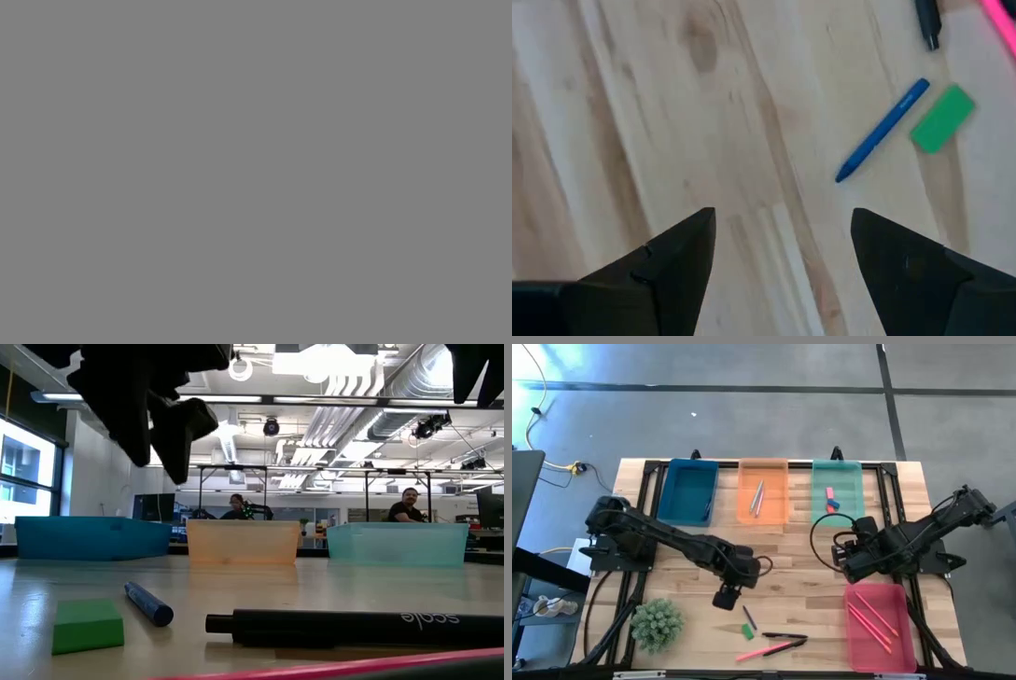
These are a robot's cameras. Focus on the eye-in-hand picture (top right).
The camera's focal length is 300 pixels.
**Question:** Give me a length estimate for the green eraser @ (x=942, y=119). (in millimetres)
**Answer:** 49 millimetres

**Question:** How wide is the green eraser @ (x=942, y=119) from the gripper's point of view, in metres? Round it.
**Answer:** 0.02 metres

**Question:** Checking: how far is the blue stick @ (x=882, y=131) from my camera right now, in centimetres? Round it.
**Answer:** 20 centimetres

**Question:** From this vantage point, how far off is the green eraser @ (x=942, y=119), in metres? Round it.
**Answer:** 0.20 metres

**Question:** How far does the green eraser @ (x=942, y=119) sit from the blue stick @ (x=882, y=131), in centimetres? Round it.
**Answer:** 4 centimetres

